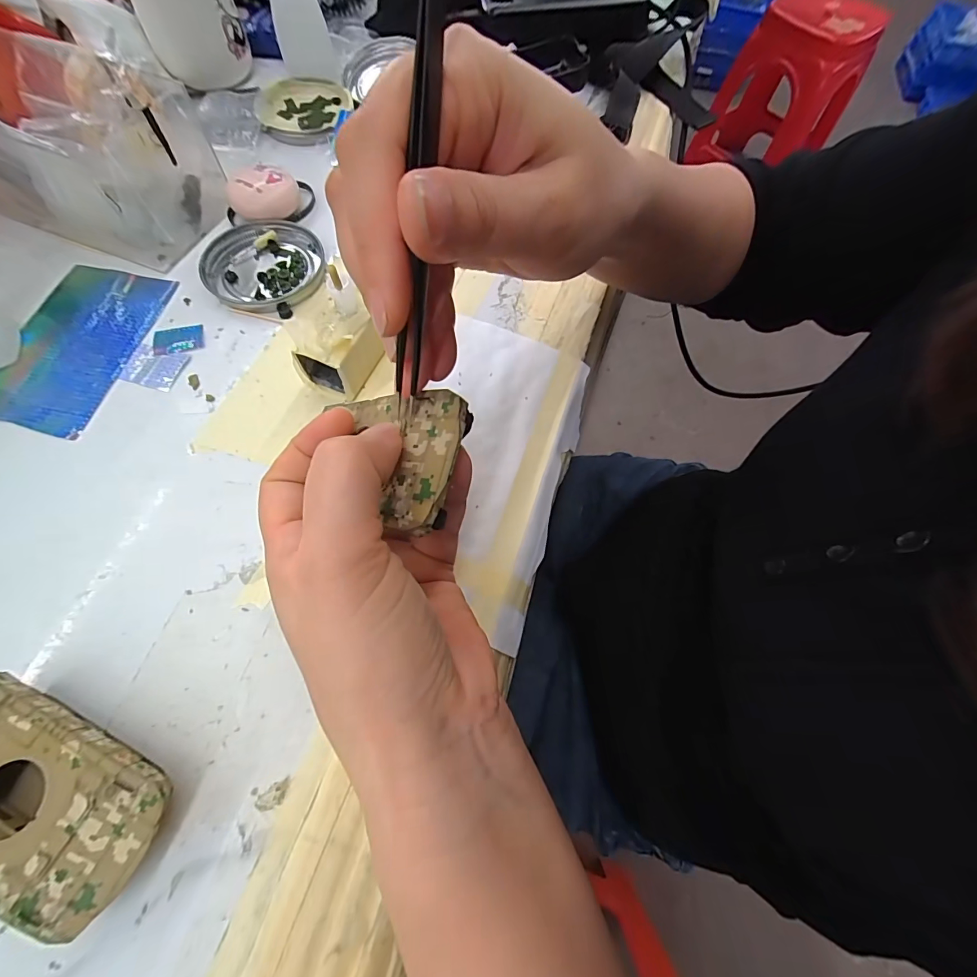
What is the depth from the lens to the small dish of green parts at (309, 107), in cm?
35.7
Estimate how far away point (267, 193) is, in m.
0.285
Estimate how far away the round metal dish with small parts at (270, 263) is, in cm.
28.4
